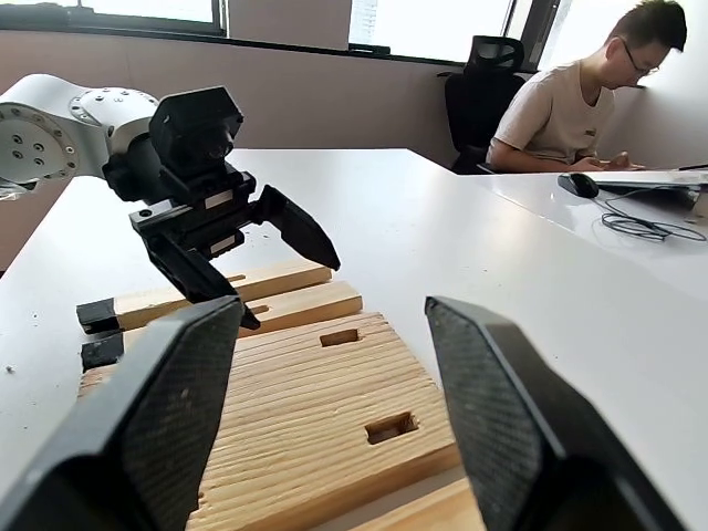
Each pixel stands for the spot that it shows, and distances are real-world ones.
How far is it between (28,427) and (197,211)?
0.18 m

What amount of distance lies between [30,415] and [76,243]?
0.831 feet

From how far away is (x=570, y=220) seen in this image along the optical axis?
0.59m

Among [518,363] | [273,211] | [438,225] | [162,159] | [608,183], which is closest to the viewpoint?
[518,363]

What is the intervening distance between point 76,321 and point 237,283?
14.2 cm

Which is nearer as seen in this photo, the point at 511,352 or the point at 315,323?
the point at 511,352

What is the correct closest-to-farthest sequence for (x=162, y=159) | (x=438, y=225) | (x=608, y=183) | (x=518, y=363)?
1. (x=518, y=363)
2. (x=162, y=159)
3. (x=438, y=225)
4. (x=608, y=183)

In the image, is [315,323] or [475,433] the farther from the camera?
[315,323]

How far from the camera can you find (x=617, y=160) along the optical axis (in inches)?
43.65

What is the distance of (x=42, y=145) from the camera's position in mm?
249

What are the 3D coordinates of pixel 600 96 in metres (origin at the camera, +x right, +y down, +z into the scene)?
(0.887, -0.654, 1.160)

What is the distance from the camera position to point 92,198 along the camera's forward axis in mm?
511

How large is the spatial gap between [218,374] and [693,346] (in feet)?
1.51

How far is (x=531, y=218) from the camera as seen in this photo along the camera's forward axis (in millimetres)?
586

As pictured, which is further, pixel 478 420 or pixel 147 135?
pixel 147 135

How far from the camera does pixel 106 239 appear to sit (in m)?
0.42

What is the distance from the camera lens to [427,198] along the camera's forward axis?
2.052ft

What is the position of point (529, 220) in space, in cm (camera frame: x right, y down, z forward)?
(31.7, -11.1, 57.6)

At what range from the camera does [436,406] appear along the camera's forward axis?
0.743 feet

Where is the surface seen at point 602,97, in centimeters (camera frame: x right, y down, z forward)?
(90.0, -65.4, 116.7)

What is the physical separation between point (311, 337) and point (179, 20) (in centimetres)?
149.0

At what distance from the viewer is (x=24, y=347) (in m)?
0.27

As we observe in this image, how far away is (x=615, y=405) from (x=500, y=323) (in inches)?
11.00
